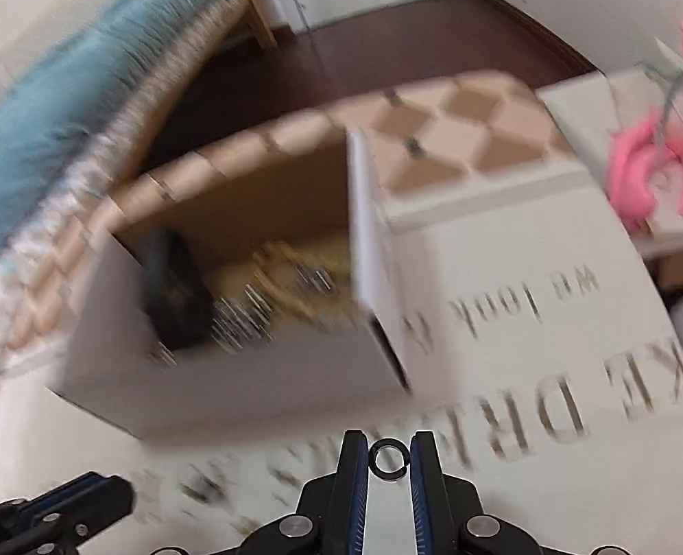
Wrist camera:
[request] What's the camera depth reading for pixel (x=435, y=490)? Tell me briefly.
[reply] Maybe 0.080 metres.
[request] Under 0.088 metres from the camera, the open white cardboard box at (x=227, y=378)? Answer yes or no.
[reply] no
[request] The blue duvet at (x=49, y=145): less than 1.1 metres from camera? Answer yes or no.
[reply] yes
[request] Tell me the distance from the viewpoint to pixel (x=46, y=309). Tell me briefly.
[reply] It's roughly 0.371 metres from the lens.
[request] Report the depth value at pixel (x=116, y=162). Tell me briefly.
[reply] Close to 0.654 metres.
[request] distance camera pixel (x=187, y=470)
Tell me briefly.
[reply] 0.208 metres or so.
[request] Out of pixel (x=563, y=112) and pixel (x=467, y=392), which is closer in? Tell me briefly.
[reply] Pixel (x=467, y=392).
